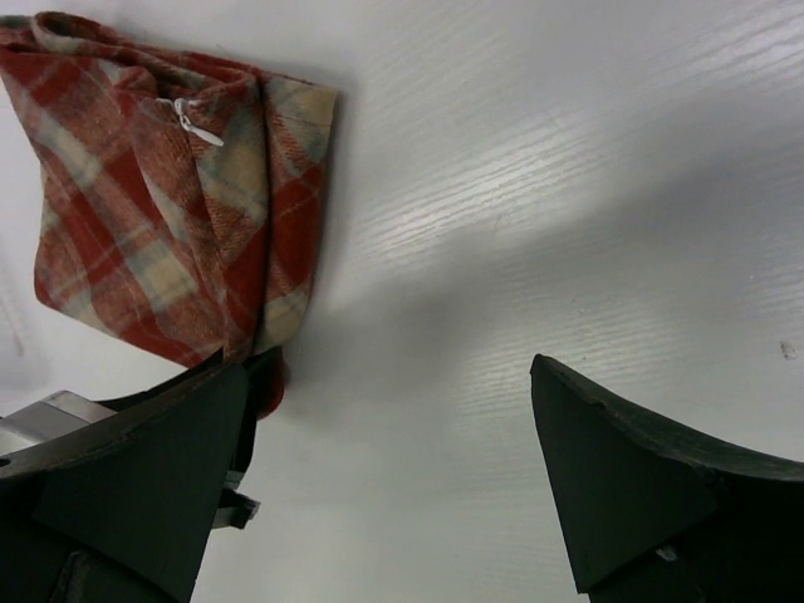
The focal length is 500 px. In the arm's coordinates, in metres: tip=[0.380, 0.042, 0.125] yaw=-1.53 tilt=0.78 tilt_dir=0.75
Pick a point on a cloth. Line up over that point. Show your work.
Cloth: at (182, 160)
Going straight down, the gripper lands at: (508, 285)
Error right in the image ≈ -0.133 m
Error up in the image ≈ 0.057 m
Image right, in the arm's axes = (cos(yaw), sin(yaw)) = (cos(-1.53), sin(-1.53)) = (0.041, -0.999)
Image up, in the arm's axes = (-sin(yaw), cos(yaw)) = (0.999, 0.041)
Move = error right × image right + error up × image up = -0.133 × (0.041, -0.999) + 0.057 × (0.999, 0.041) = (0.051, 0.135) m
Goal = tip + move = (0.380, 0.042) + (0.051, 0.135) = (0.431, 0.177) m
Distance to move = √(0.051² + 0.135²) = 0.144 m
Lined up before the move (within 0.02 m)? 0.144 ≥ 0.02, so no
